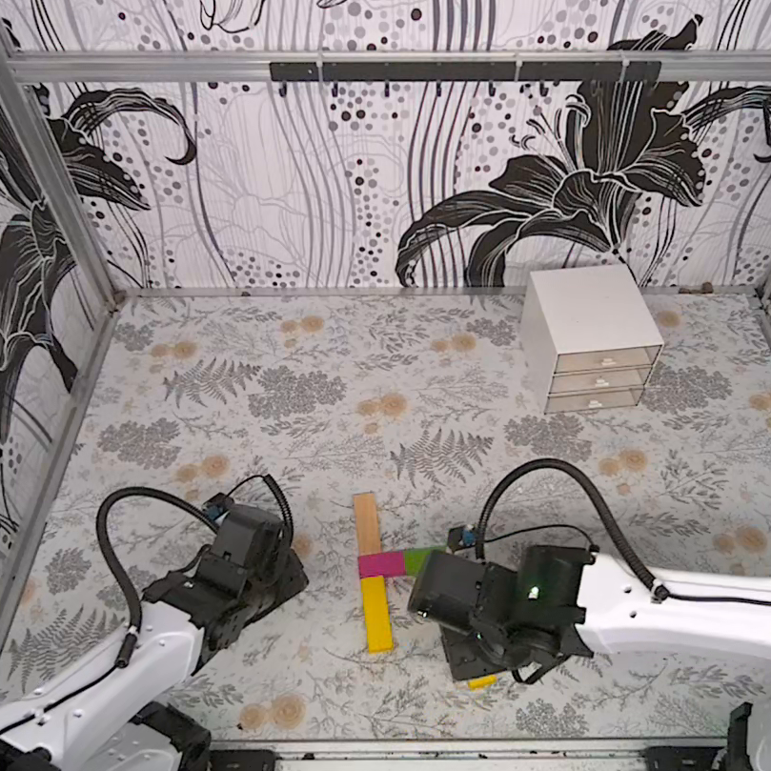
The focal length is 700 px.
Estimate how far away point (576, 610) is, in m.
0.53
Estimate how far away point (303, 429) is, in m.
1.06
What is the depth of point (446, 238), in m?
1.19
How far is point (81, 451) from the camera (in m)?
1.03
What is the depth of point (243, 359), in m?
1.14
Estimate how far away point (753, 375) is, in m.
1.13
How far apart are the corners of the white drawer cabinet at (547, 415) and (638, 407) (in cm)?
14.9
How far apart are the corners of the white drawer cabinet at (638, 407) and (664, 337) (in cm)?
14.3
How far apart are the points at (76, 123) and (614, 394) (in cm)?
89.4
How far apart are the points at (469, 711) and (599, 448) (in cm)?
41.6
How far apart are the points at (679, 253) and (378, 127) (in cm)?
57.6
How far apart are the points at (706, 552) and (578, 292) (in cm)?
39.9
